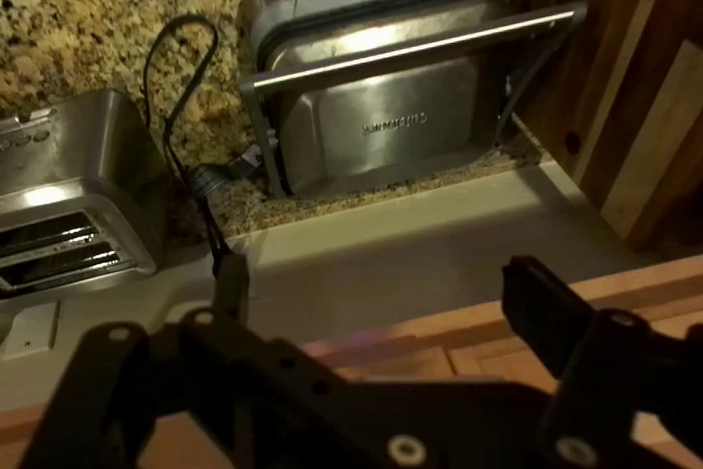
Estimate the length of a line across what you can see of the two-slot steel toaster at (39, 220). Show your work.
True size ≈ 24.1 cm
Endpoints: (9, 118), (62, 298)
Size in pixels = √((62 - 9)² + (298 - 118)²) = 188 px
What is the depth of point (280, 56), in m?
0.516
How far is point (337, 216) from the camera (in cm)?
73.6
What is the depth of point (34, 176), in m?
0.533
